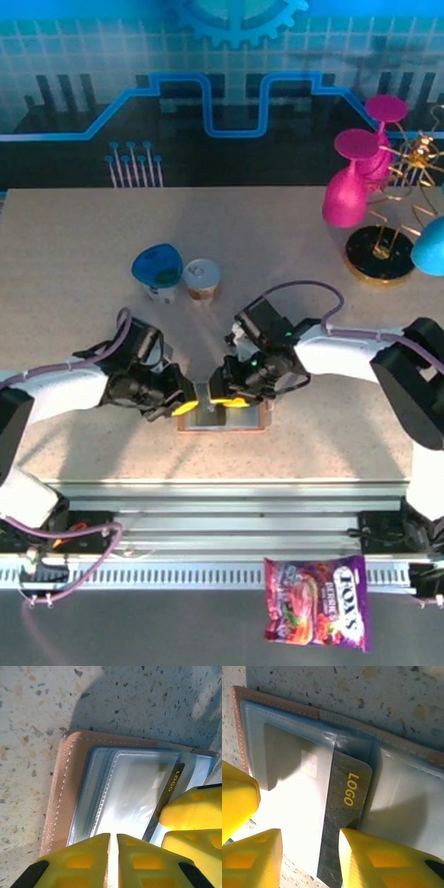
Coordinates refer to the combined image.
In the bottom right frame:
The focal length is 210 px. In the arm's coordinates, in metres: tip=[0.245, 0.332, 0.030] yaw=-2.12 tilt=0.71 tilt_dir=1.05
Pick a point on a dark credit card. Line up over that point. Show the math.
Dark credit card: pixel (350, 790)
Going straight down, the gripper lands at: (324, 825)
Error right in the picture ≈ 0.011 m
Error up in the picture ≈ 0.024 m
Picture right, in the arm's axes = (cos(yaw), sin(yaw)) = (cos(-2.12), sin(-2.12)) = (-0.522, -0.853)
Picture up, in the arm's axes = (-sin(yaw), cos(yaw)) = (0.853, -0.522)
Move = error right * picture right + error up * picture up = 0.011 * (-0.522, -0.853) + 0.024 * (0.853, -0.522) = (0.015, -0.022) m
Target = tip + move = (0.245, 0.332) + (0.015, -0.022) = (0.260, 0.310) m
Distance to move = sqrt(0.015^2 + (-0.022)^2) = 0.027 m
Lined up to begin with (within 0.02 m)? 0.027 >= 0.02, so no
